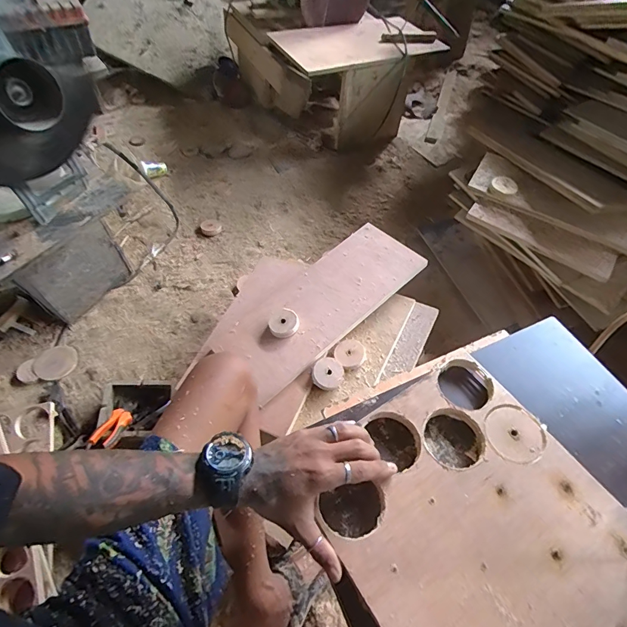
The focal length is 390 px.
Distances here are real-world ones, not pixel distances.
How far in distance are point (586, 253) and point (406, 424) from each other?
2.419ft

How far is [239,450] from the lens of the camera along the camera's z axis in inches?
15.02

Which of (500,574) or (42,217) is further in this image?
(42,217)

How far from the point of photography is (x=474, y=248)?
1237mm

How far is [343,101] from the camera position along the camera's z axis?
1347mm

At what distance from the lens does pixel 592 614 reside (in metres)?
0.349

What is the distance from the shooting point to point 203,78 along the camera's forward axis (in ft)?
5.403

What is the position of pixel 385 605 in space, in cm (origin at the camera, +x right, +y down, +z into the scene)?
(6.4, 25.8, 34.7)

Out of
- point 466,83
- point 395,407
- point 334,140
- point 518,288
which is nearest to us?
point 395,407

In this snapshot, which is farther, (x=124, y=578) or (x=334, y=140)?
(x=334, y=140)

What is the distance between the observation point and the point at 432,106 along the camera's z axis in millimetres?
1748

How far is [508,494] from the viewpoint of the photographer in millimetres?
404

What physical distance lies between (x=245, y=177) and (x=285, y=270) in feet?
2.158

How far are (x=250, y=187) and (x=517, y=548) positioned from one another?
4.341 feet

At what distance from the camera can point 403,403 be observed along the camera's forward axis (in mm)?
457

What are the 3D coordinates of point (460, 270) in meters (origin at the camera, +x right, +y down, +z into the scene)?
(0.447, -0.130, 1.196)

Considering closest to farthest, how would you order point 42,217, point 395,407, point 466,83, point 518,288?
point 395,407 → point 42,217 → point 518,288 → point 466,83

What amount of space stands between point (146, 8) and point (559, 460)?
2.502m

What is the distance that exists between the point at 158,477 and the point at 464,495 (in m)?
0.302

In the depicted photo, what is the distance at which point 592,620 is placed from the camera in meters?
0.348

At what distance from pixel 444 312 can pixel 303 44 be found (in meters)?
1.017

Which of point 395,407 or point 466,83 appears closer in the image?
point 395,407

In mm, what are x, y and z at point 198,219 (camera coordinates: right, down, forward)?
(-394, -323, 1343)
